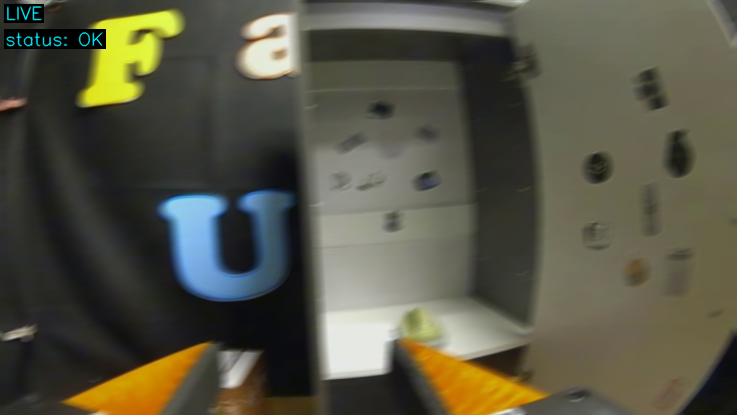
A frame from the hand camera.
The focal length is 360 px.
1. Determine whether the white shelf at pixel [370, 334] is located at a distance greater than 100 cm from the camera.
no
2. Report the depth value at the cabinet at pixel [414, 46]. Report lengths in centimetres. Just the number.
61.0
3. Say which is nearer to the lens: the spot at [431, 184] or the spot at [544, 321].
spot at [544, 321]
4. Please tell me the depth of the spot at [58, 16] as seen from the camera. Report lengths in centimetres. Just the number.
55.4
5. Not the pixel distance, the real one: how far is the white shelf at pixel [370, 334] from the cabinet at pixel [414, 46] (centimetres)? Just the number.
61.8
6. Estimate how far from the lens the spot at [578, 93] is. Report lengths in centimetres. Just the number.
38.6
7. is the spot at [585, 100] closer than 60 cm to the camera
yes
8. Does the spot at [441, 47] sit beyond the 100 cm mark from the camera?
no
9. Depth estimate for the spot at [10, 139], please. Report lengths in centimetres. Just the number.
51.0
